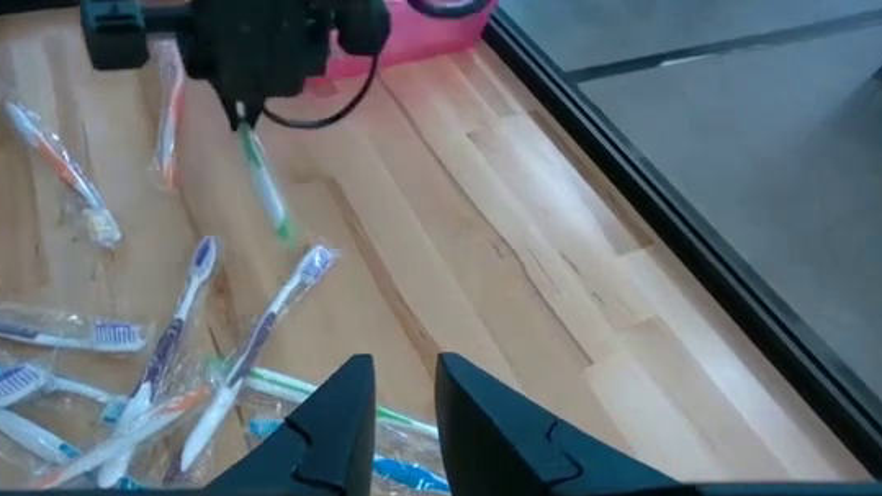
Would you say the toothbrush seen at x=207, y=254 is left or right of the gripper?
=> Pretty sure it's left.
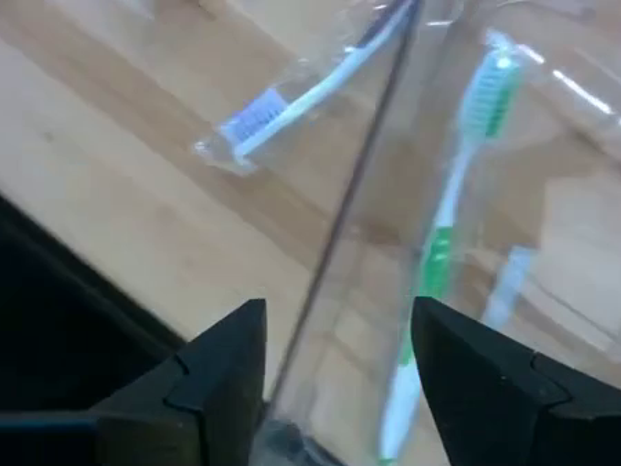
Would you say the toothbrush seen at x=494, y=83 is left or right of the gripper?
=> Pretty sure it's right.
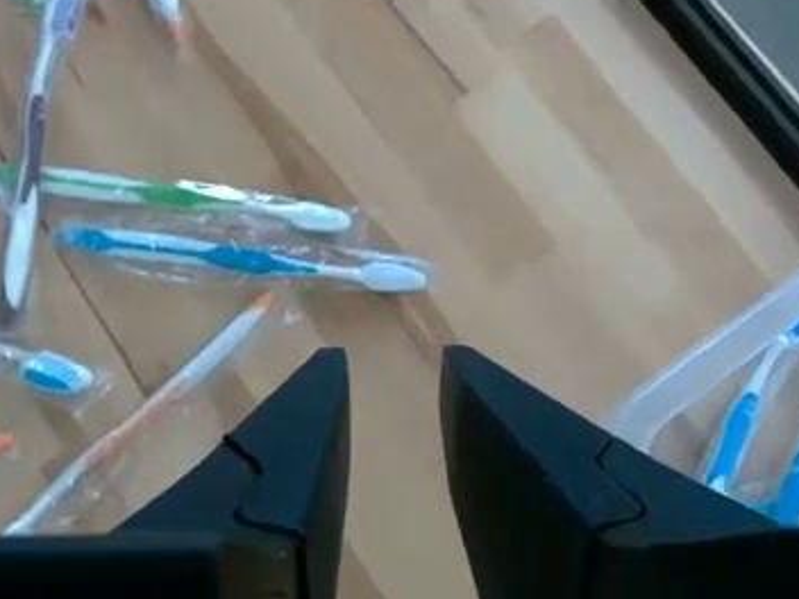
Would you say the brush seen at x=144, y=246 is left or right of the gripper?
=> Pretty sure it's left.
